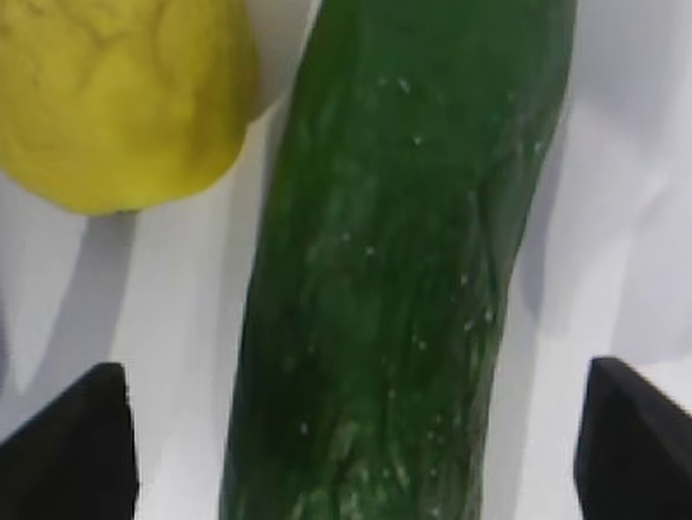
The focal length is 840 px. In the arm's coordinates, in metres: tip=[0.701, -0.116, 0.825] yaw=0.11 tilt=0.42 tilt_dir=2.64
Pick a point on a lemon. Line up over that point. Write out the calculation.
Lemon: at (86, 24)
Going straight down, the gripper lands at: (350, 417)
Error right in the picture: about -0.034 m
Error up in the picture: about 0.055 m
Picture right, in the arm's axes = (cos(yaw), sin(yaw)) = (cos(0.11), sin(0.11)) = (0.994, 0.110)
Picture up, in the arm's axes = (-sin(yaw), cos(yaw)) = (-0.110, 0.994)
Move = error right * picture right + error up * picture up = -0.034 * (0.994, 0.110) + 0.055 * (-0.110, 0.994) = (-0.040, 0.051) m
Target = tip + move = (0.701, -0.116) + (-0.040, 0.051) = (0.661, -0.065) m
Length of the move = sqrt((-0.040)^2 + 0.051^2) = 0.065 m
Already lined up (within 0.02 m)? 0.065 >= 0.02, so no
